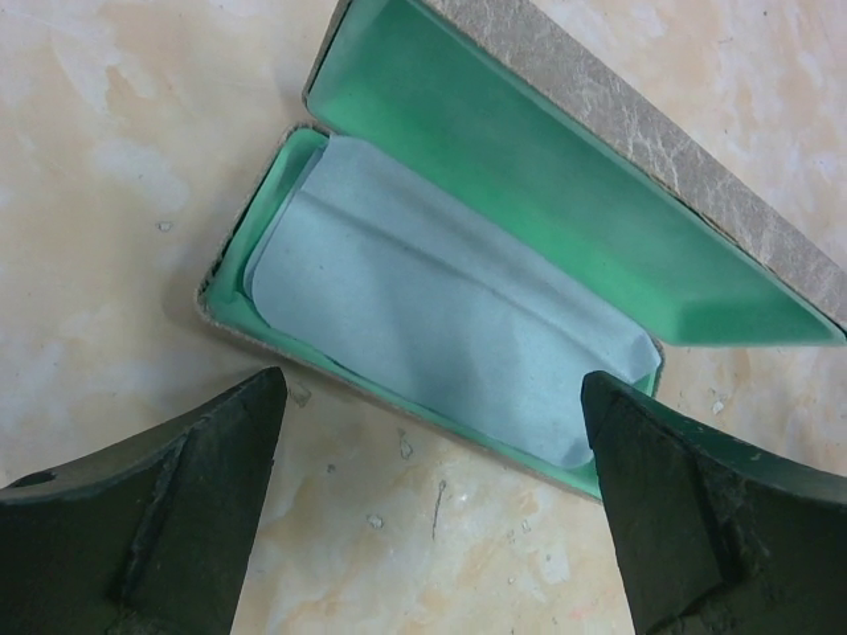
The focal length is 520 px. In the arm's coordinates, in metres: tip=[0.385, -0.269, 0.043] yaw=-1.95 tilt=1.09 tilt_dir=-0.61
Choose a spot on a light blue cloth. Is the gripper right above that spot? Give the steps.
Light blue cloth: at (437, 311)
Going straight down, the gripper lands at: (409, 387)
Gap right in the picture ≈ 0.008 m
Gap up in the picture ≈ 0.025 m
Picture right, in the arm's axes = (cos(yaw), sin(yaw)) = (cos(-1.95), sin(-1.95)) = (-0.370, -0.929)
Picture up, in the arm's axes = (-sin(yaw), cos(yaw)) = (0.929, -0.370)
Move = gap right × picture right + gap up × picture up = 0.008 × (-0.370, -0.929) + 0.025 × (0.929, -0.370) = (0.020, -0.017) m
Target = tip + move = (0.385, -0.269) + (0.020, -0.017) = (0.405, -0.286) m
Distance to move = √(0.020² + (-0.017)²) = 0.026 m
Lined up (within 0.02 m)? 0.026 ≥ 0.02, so no
